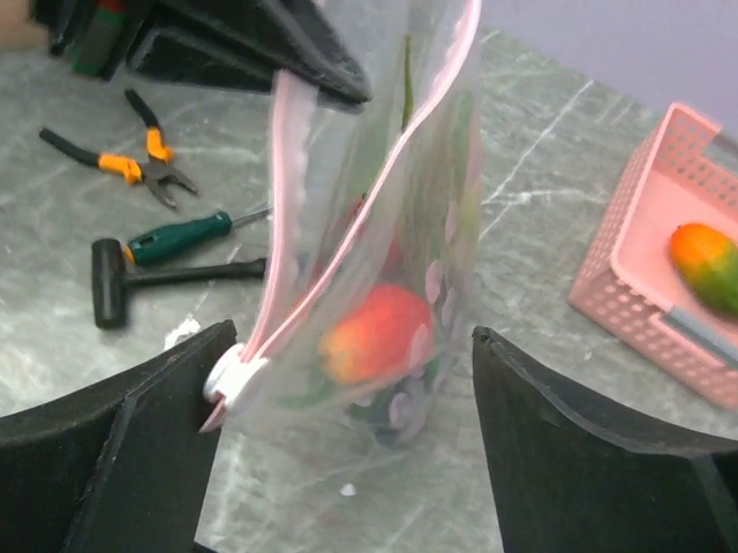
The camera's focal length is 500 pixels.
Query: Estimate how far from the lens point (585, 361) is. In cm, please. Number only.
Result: 47.7
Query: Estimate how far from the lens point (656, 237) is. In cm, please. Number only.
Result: 57.6
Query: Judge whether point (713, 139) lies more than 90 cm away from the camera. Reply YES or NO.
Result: NO
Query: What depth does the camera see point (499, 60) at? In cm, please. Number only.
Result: 66.5
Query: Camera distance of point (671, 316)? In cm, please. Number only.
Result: 42.1
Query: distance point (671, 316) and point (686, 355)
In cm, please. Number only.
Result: 6.7
